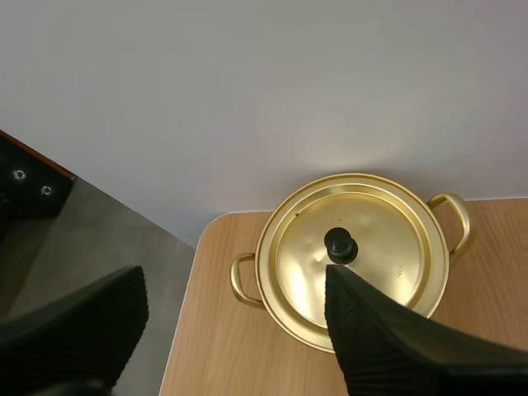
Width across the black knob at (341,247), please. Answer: 2.4 cm
